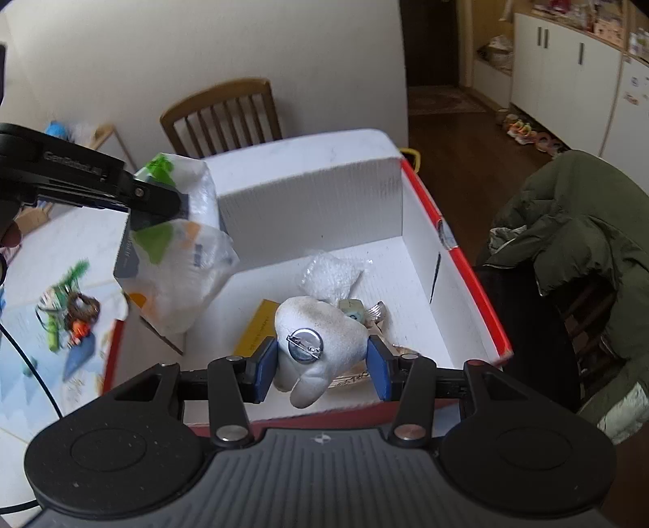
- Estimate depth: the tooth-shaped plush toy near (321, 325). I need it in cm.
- ~13.6 cm
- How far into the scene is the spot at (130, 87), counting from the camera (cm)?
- ~90.1 cm
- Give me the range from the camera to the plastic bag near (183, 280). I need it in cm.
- ~17.6 cm
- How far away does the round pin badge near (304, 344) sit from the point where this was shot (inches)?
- ~5.1 in
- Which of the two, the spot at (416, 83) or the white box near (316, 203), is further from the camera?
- the spot at (416, 83)
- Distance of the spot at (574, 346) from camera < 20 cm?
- no
